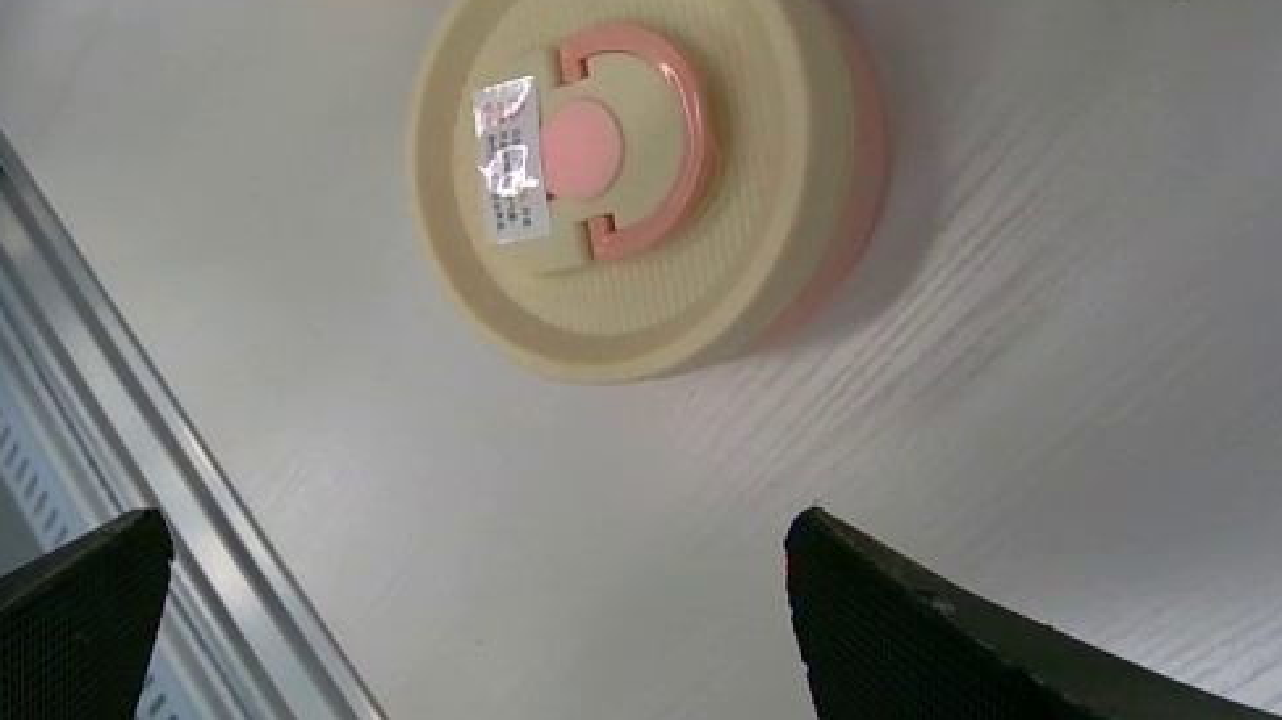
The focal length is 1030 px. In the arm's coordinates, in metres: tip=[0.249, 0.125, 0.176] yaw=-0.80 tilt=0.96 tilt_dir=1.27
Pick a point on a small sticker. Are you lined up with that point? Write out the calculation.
Small sticker: pixel (505, 109)
Spot straight below the gripper: (814, 433)
Error right in the image ≈ -0.061 m
Error up in the image ≈ 0.083 m
Image right, in the arm's axes = (cos(yaw), sin(yaw)) = (cos(-0.80), sin(-0.80)) = (0.697, -0.717)
Image up, in the arm's axes = (-sin(yaw), cos(yaw)) = (0.717, 0.697)
Move = error right * image right + error up * image up = -0.061 * (0.697, -0.717) + 0.083 * (0.717, 0.697) = (0.017, 0.102) m
Target = tip + move = (0.249, 0.125) + (0.017, 0.102) = (0.266, 0.227) m
Distance to move = sqrt(0.017^2 + 0.102^2) = 0.103 m
Lined up (within 0.02 m)? 0.103 >= 0.02, so no
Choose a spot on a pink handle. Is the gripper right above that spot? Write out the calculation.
Pink handle: pixel (616, 38)
Spot straight below the gripper: (814, 433)
Error right in the image ≈ -0.030 m
Error up in the image ≈ 0.097 m
Image right, in the arm's axes = (cos(yaw), sin(yaw)) = (cos(-0.80), sin(-0.80)) = (0.697, -0.717)
Image up, in the arm's axes = (-sin(yaw), cos(yaw)) = (0.717, 0.697)
Move = error right * image right + error up * image up = -0.030 * (0.697, -0.717) + 0.097 * (0.717, 0.697) = (0.049, 0.089) m
Target = tip + move = (0.249, 0.125) + (0.049, 0.089) = (0.298, 0.214) m
Distance to move = sqrt(0.049^2 + 0.089^2) = 0.102 m
Lined up (within 0.02 m)? 0.102 >= 0.02, so no
